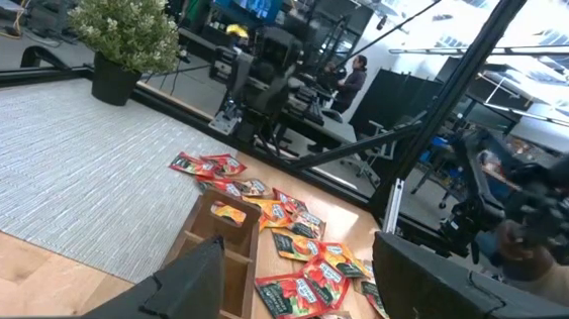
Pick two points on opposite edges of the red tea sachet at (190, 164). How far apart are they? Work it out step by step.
Real size ≈ 6.9 cm
Opposite edges: (174, 159), (213, 171)
Size in the image = √((213 - 174)² + (171 - 159)²) = 41 px
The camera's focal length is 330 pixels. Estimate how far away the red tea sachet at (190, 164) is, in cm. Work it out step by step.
Distance = focal length × real size / size in the image = 330 × 6.9 / 41 = 55.5 cm
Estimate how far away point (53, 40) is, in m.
3.759
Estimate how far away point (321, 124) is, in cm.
119.8
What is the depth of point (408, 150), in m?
0.740
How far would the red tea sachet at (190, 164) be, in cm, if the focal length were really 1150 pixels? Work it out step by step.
Distance = focal length × real size / size in the image = 1150 × 6.9 / 41 = 193.5 cm
